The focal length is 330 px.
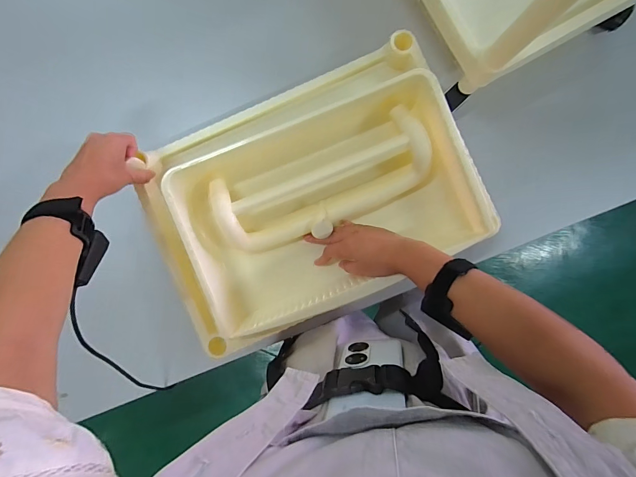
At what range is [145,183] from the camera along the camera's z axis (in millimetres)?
477

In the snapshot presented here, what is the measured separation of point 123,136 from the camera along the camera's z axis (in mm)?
445

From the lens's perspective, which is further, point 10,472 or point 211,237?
point 211,237

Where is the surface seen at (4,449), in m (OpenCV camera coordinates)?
(-0.178, 0.119, 0.191)

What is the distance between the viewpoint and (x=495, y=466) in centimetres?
18.5

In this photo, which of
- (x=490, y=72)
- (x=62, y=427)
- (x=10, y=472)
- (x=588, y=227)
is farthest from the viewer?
(x=588, y=227)

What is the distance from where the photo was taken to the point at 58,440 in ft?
0.682

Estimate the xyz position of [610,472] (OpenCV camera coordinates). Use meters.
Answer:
(0.147, 0.117, 0.175)

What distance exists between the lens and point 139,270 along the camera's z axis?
0.569 meters

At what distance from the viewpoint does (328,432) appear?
0.781ft

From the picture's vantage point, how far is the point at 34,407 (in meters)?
0.226

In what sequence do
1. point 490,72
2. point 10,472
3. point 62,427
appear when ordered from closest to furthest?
point 10,472 → point 62,427 → point 490,72

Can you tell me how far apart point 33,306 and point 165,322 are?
0.324m

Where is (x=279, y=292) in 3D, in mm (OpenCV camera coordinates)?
(-62, 85, 534)

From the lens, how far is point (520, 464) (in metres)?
0.185

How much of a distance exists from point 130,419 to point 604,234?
169.4cm

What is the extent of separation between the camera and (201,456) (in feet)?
0.651

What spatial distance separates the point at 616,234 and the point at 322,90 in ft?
4.665

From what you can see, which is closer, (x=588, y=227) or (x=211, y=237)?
(x=211, y=237)

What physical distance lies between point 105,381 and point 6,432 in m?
0.489

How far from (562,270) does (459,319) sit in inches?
53.20

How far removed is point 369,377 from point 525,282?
1.284 metres

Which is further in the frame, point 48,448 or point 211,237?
point 211,237
